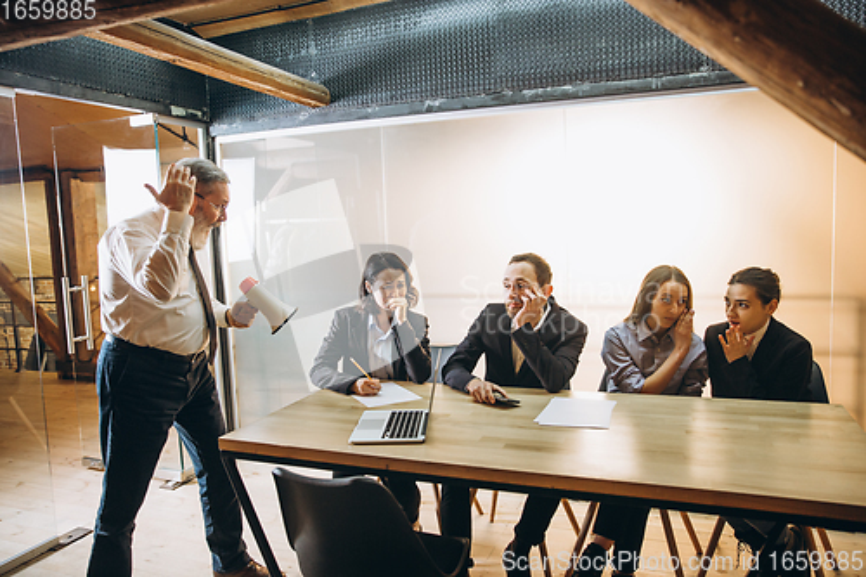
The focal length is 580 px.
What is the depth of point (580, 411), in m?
2.299
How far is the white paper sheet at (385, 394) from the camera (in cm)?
263.1
